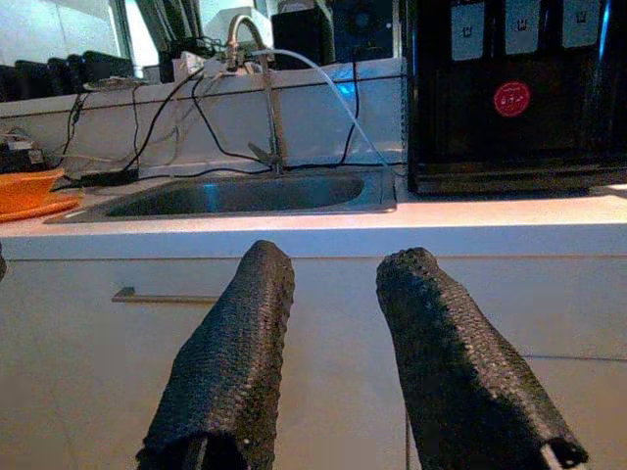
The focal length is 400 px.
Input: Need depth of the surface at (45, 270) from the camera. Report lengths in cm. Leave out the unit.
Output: 53.3
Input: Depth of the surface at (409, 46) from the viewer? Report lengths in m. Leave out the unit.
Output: 0.497
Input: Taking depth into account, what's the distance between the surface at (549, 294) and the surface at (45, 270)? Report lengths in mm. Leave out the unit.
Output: 625
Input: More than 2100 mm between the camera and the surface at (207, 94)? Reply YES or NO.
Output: NO.
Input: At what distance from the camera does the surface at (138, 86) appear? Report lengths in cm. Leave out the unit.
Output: 93.8
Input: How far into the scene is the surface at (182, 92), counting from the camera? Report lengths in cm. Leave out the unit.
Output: 90.6
